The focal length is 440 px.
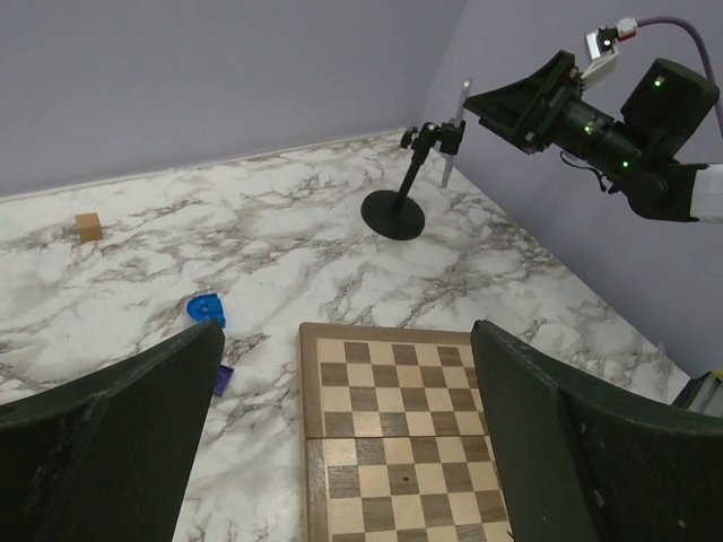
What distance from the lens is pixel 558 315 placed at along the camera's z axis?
71.8 cm

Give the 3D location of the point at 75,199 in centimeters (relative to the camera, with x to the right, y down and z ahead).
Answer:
(-39.3, -10.5, 59.4)

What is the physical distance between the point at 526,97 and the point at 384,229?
0.972ft

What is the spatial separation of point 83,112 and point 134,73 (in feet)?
0.268

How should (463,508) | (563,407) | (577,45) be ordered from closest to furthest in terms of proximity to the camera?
(563,407) < (463,508) < (577,45)

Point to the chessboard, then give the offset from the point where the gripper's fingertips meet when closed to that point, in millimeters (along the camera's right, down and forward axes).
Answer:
[395,429], offset (40, 147, 328)

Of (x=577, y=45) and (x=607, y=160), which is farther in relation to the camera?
(x=577, y=45)

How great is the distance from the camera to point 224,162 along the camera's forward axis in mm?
735

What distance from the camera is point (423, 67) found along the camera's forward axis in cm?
89.7

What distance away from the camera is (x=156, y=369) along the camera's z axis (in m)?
0.104

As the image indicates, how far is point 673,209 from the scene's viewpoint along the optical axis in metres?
0.455

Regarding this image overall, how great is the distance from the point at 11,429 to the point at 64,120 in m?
0.626

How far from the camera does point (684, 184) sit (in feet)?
1.456

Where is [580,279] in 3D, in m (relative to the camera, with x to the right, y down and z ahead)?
(0.392, 0.006, 0.800)

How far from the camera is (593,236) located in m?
0.803

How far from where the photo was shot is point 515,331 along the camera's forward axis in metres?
0.666

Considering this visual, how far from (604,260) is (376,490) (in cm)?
61.3

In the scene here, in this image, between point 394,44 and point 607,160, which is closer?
point 607,160
